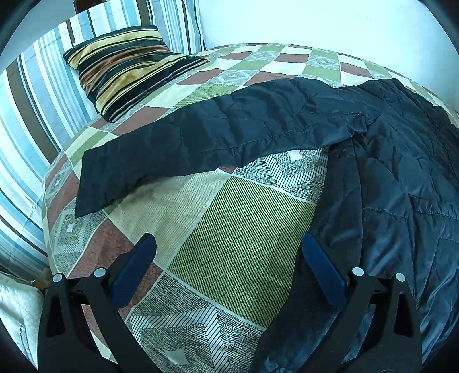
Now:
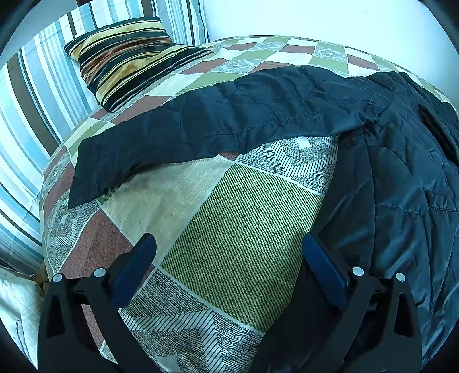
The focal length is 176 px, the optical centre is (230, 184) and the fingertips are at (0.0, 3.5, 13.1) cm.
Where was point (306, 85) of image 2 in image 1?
[298, 99]
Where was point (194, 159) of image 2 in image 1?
[195, 173]
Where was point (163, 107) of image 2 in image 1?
[163, 121]
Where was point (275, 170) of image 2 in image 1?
[268, 182]
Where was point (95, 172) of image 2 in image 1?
[101, 183]
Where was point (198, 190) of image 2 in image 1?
[199, 202]
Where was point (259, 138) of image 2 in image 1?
[254, 152]
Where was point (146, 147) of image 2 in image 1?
[150, 161]
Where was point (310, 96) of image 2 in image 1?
[302, 110]
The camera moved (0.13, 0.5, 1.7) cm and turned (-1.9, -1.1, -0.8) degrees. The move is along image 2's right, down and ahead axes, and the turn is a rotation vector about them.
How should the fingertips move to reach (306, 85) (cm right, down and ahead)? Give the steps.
Match in image 1: (298, 99)
Lens distortion: too large to triangulate
Estimated depth ≈ 18.4 cm
Right of the camera ≈ 9.7 cm
Down from the camera ≈ -12.7 cm
Offset = (right, down, depth) − fingertips = (9.7, -12.7, 18.4) − (0.0, 3.5, 13.1) = (9.7, -16.2, 5.3) cm
Is that point where the fingertips would close? no
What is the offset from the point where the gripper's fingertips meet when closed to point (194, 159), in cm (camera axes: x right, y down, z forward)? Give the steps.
Match in image 1: (195, 173)
Lens distortion: small
With the camera's turn undone = (195, 173) rotated by (1.9, 1.1, 0.8) degrees = (199, 167)
Parallax in y = 167 − 159 = 8 px, too small to triangulate
Estimated depth ≈ 15.8 cm
Right of the camera = (x − centre x) × depth / focal length = (194 − 230) × 15.8 / 176 = -3.2 cm
Down from the camera = (y − centre y) × depth / focal length = (159 − 184) × 15.8 / 176 = -2.2 cm
Offset = (right, down, depth) − fingertips = (-3.2, -2.2, 15.8) − (0.0, 3.5, 13.1) = (-3.2, -5.7, 2.7) cm
Is that point where the fingertips would close? no
